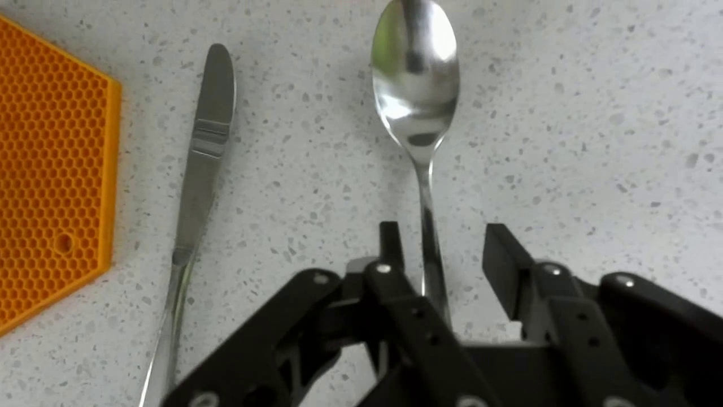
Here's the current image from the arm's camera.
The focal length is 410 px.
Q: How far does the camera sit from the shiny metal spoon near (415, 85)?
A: 18.8 cm
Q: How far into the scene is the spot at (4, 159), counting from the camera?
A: 21.8 cm
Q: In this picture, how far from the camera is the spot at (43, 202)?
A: 21.2 cm
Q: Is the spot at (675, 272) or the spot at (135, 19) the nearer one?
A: the spot at (675, 272)
